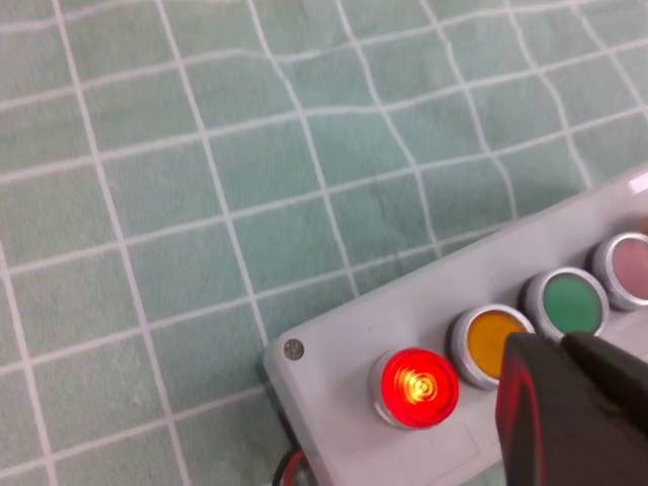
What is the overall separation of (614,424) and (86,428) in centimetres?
20.7

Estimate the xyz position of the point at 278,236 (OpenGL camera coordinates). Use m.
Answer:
(-0.017, 0.006, -0.273)

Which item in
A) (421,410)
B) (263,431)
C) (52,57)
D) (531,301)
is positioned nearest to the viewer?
(421,410)

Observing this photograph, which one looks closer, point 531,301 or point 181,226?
point 531,301

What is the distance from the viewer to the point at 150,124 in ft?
0.91

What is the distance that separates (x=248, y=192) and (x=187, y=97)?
5.3 centimetres

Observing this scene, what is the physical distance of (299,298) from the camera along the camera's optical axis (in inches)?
10.53

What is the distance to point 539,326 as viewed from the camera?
0.21 meters

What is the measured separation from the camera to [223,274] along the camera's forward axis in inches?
10.40

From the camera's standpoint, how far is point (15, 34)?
10.95 inches

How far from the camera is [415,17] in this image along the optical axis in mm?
320

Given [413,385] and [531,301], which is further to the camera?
[531,301]

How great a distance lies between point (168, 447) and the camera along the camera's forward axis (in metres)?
0.24

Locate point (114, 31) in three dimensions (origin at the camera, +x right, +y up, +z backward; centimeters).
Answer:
(-9.4, 10.1, -28.7)

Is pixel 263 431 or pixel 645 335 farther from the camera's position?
pixel 263 431

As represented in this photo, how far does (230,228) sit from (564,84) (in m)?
0.19

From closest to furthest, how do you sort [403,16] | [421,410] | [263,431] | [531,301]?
[421,410] → [531,301] → [263,431] → [403,16]

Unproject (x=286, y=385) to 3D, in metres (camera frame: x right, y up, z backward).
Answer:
(-0.010, -0.043, -0.196)

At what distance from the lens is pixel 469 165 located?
0.988 ft

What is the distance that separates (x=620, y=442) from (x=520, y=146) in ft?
0.82

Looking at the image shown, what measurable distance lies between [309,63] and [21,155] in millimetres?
137

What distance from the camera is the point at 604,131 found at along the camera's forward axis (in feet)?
1.05

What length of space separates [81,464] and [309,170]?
6.08 inches
